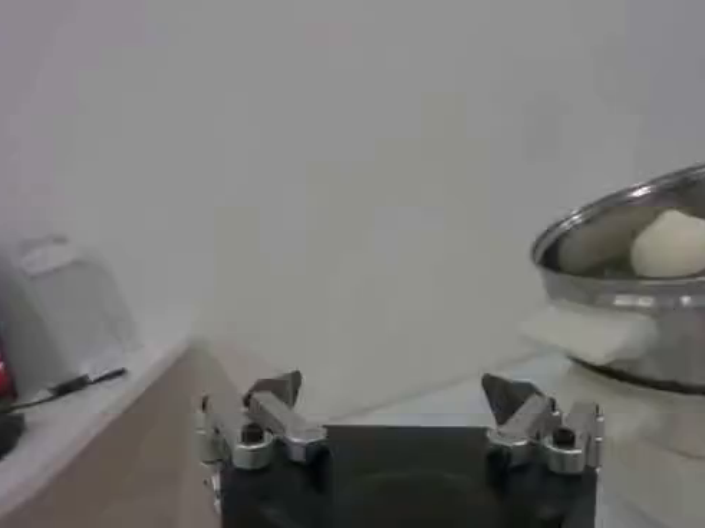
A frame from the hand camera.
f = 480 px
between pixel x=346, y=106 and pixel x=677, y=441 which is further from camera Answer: pixel x=346, y=106
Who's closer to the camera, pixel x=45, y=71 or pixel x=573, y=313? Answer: pixel x=573, y=313
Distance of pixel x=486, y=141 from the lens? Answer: 625mm
